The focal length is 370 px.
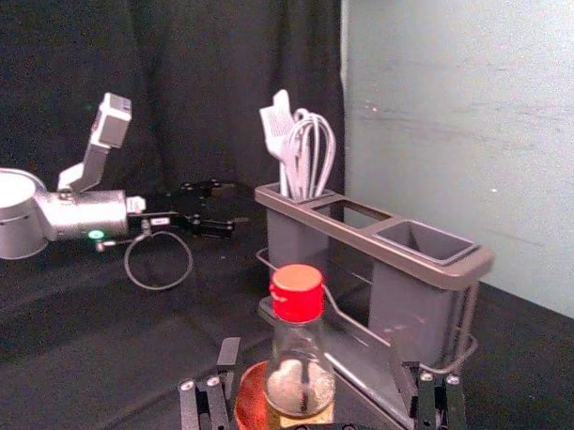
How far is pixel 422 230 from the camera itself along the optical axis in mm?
302

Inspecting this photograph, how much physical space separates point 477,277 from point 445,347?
0.247ft

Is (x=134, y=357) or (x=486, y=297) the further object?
(x=486, y=297)

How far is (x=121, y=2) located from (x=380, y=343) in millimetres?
792

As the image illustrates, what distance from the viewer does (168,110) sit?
2.850 ft

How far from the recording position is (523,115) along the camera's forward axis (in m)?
0.687

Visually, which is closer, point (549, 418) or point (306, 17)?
point (549, 418)

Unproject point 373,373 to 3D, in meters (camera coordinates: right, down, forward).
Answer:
(0.083, 0.153, 0.356)

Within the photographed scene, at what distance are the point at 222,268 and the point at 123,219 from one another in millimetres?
173

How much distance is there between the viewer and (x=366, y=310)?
0.466m

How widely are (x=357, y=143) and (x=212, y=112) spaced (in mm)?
394

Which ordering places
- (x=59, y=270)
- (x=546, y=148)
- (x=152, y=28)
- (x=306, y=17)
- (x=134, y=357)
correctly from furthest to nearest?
(x=306, y=17), (x=152, y=28), (x=546, y=148), (x=59, y=270), (x=134, y=357)

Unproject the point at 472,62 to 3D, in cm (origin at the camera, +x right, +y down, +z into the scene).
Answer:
(37.2, -30.7, 73.2)

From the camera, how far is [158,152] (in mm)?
889

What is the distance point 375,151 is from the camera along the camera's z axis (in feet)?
3.199

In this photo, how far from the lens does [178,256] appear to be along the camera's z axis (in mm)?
597

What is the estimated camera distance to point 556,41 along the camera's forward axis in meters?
0.620

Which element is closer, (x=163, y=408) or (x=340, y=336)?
(x=163, y=408)

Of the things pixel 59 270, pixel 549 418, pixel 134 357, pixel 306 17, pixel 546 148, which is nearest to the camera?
pixel 549 418

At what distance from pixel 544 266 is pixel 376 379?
22.74 inches

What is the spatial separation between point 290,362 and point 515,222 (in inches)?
27.88

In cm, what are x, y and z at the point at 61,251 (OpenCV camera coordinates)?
(-37.9, 6.1, 62.2)

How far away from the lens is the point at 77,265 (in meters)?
0.578
